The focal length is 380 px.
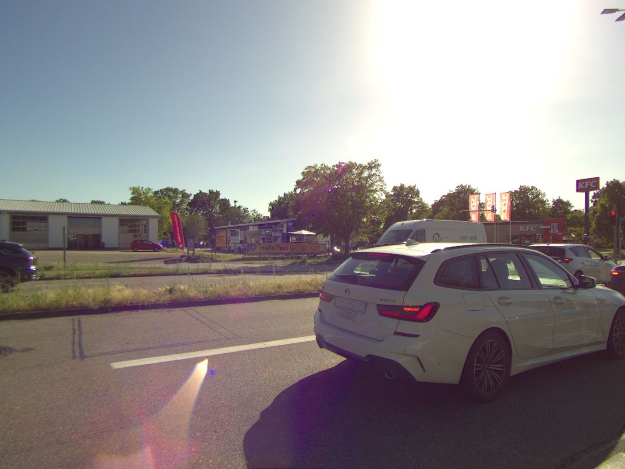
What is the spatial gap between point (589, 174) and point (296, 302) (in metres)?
93.3

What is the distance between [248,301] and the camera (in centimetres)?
885

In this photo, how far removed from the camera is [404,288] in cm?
340

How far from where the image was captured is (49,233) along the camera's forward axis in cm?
4703

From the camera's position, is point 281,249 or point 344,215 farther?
point 281,249

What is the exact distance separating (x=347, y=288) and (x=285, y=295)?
6.13 m

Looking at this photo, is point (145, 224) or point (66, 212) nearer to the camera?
point (66, 212)

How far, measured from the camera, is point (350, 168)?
3188 cm

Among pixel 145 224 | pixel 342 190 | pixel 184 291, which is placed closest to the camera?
pixel 184 291

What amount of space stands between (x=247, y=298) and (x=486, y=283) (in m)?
6.28

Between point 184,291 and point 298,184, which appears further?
point 298,184

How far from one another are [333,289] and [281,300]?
5199 millimetres

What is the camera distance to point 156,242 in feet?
159

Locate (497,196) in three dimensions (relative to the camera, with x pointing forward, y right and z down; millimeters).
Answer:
(57808, 27035, -5360)

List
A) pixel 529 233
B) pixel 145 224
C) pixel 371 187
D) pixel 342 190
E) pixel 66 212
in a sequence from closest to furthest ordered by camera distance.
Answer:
pixel 371 187, pixel 342 190, pixel 66 212, pixel 145 224, pixel 529 233

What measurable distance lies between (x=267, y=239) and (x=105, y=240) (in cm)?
2854

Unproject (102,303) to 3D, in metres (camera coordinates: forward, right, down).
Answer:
(7.53, -4.23, 1.33)

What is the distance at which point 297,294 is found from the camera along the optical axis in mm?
9909

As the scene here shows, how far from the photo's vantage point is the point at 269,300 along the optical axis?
915cm

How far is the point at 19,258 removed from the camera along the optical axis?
11884mm

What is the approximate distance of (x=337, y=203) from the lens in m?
30.4

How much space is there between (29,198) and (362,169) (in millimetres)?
49142

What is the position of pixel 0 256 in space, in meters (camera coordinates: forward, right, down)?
(11.59, -9.76, 0.66)
